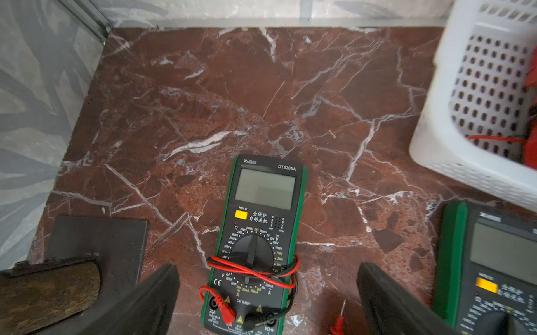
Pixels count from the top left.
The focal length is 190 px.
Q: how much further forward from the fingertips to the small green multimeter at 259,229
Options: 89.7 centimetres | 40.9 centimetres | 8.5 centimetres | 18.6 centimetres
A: 8.5 centimetres
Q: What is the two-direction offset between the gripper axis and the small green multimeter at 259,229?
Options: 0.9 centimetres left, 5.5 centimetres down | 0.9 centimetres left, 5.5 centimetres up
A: 0.9 centimetres left, 5.5 centimetres down
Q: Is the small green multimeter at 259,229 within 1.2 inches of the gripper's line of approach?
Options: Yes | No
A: No
